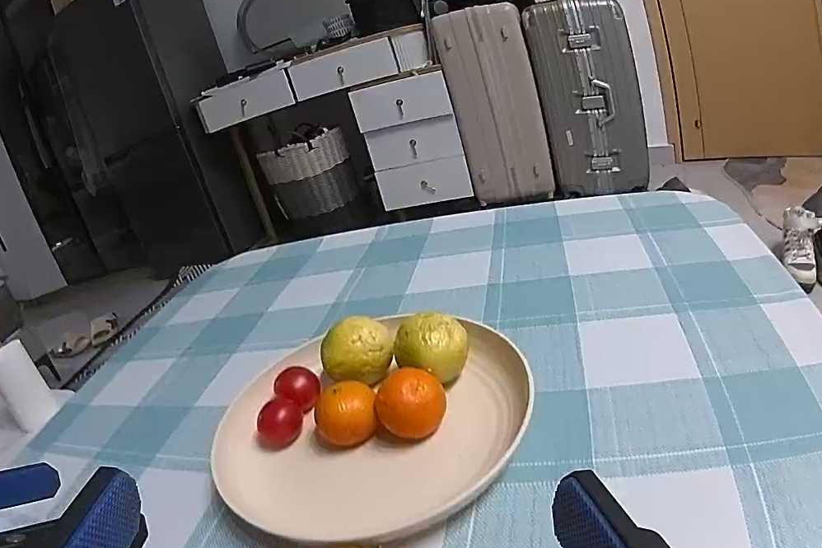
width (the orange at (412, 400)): 0.040 metres
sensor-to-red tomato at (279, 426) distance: 0.310 metres
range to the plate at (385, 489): 0.265 metres
